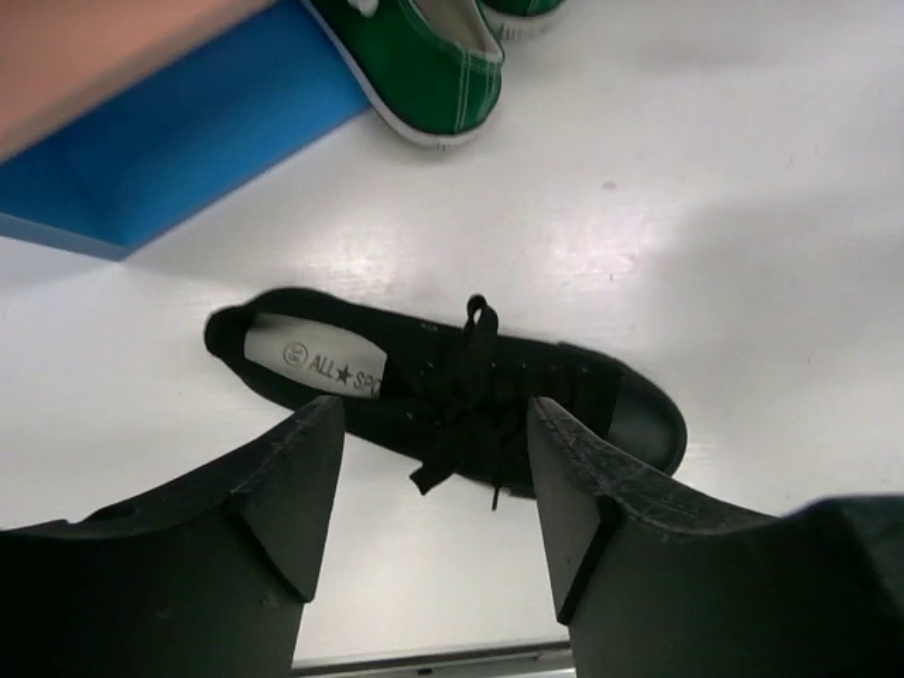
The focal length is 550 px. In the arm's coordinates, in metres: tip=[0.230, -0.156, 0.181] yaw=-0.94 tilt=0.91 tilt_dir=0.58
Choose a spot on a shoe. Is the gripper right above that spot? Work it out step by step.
Shoe: at (434, 391)
Going straight down, the gripper lands at: (427, 386)
Error right in the image ≈ 0.002 m
Error up in the image ≈ -0.002 m
Image right, in the arm's axes = (cos(yaw), sin(yaw)) = (cos(-0.94), sin(-0.94)) = (0.590, -0.808)
Image up, in the arm's axes = (-sin(yaw), cos(yaw)) = (0.808, 0.590)
Move = error right · image right + error up · image up = 0.002 · (0.590, -0.808) + (-0.002) · (0.808, 0.590) = (0.000, -0.003) m
Target = tip + move = (0.230, -0.156) + (0.000, -0.003) = (0.230, -0.159) m
Length of the move = √(0.000² + (-0.003)²) = 0.003 m
Lined up (within 0.02 m)? 0.003 < 0.02, so yes
